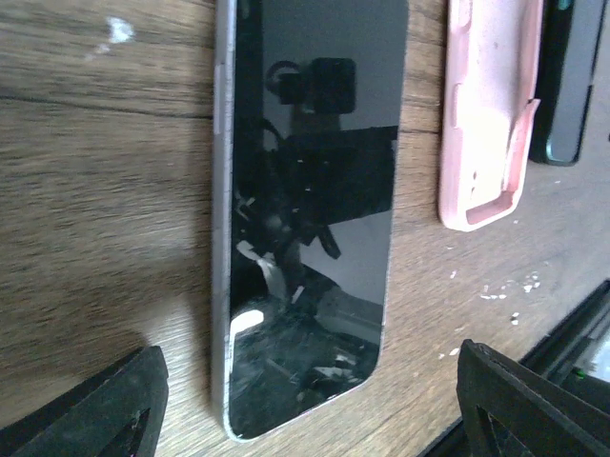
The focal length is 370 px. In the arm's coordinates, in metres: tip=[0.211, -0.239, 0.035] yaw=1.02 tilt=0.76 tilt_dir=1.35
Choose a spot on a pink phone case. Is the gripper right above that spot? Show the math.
Pink phone case: at (494, 33)
Where the gripper would land: (267, 340)
Gap right in the image ≈ 0.143 m
Gap up in the image ≈ 0.110 m
Image right, in the arm's axes = (cos(yaw), sin(yaw)) = (cos(1.02), sin(1.02)) = (0.523, 0.852)
Image up, in the arm's axes = (-sin(yaw), cos(yaw)) = (-0.852, 0.523)
Move = gap right × image right + gap up × image up = 0.143 × (0.523, 0.852) + 0.110 × (-0.852, 0.523) = (-0.019, 0.179) m
Goal = tip + move = (0.211, -0.239) + (-0.019, 0.179) = (0.192, -0.060) m
Length of the move = √((-0.019)² + 0.179²) = 0.180 m
Lined up (within 0.02 m)? 0.180 ≥ 0.02, so no
